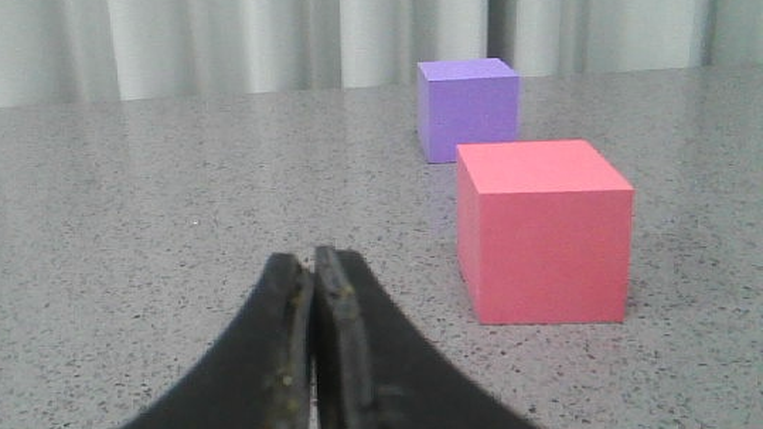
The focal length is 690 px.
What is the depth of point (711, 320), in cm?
28.9
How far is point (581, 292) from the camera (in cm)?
28.8
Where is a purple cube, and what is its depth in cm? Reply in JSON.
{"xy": [466, 96], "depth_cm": 47.0}
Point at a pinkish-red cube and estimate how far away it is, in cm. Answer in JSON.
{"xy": [544, 206], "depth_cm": 27.7}
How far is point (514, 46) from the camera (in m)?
0.719
